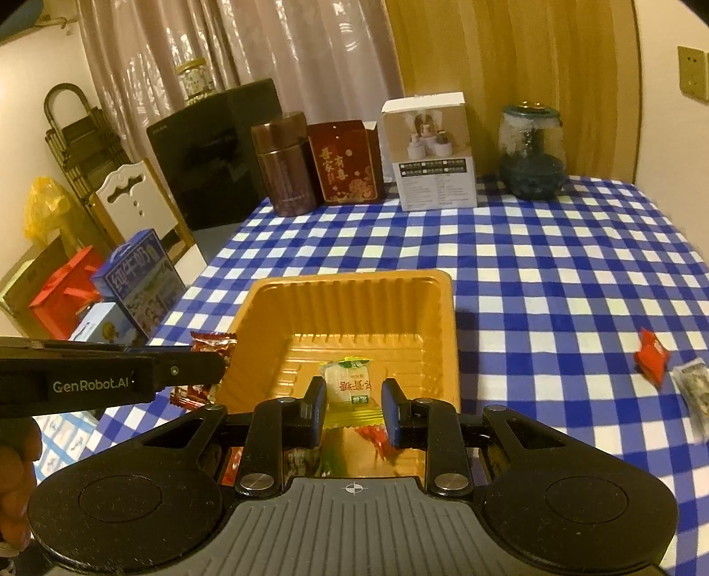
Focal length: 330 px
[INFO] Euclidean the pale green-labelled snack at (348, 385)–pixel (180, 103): 1910 millimetres
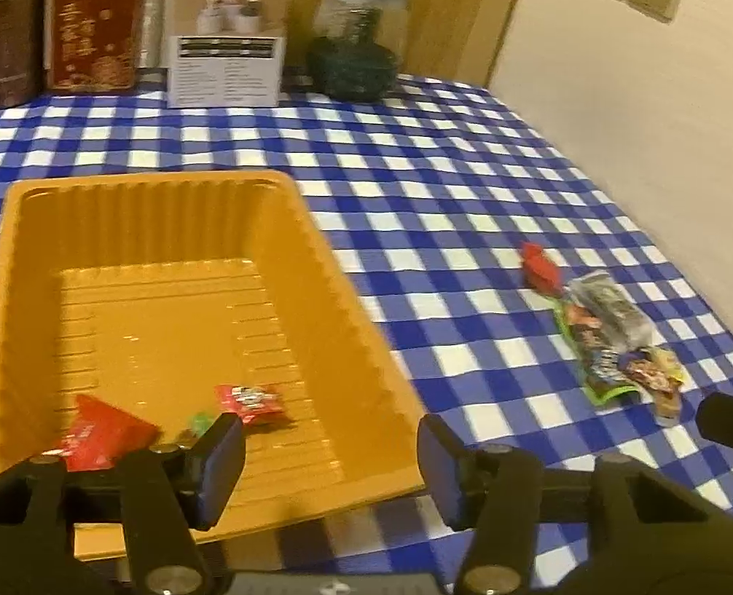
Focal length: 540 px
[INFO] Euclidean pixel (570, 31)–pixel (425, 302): 530 millimetres
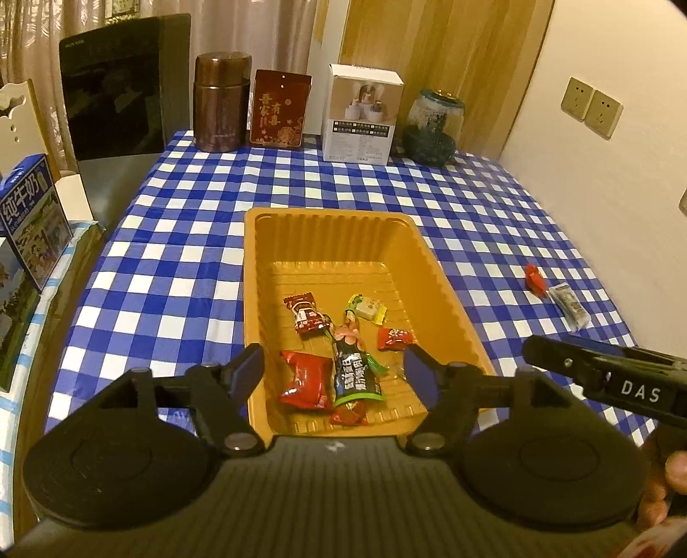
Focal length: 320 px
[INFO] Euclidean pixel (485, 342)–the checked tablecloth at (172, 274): 390 millimetres
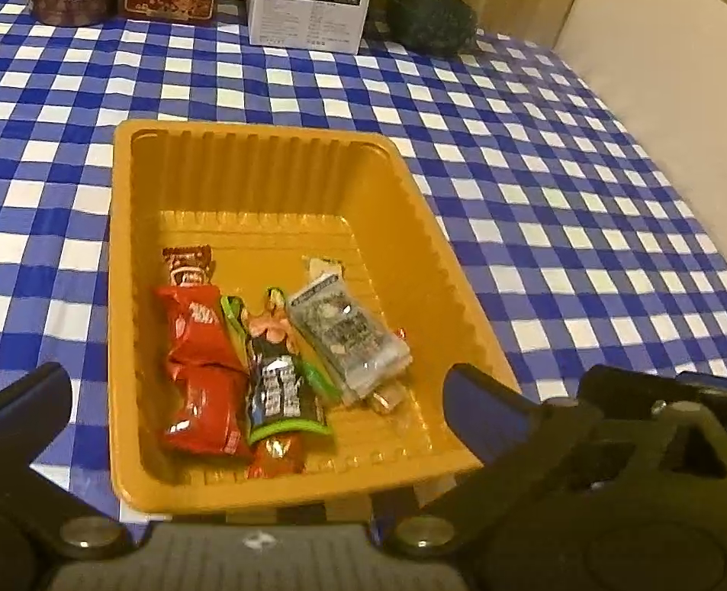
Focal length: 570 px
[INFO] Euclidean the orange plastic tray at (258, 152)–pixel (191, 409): 204 millimetres
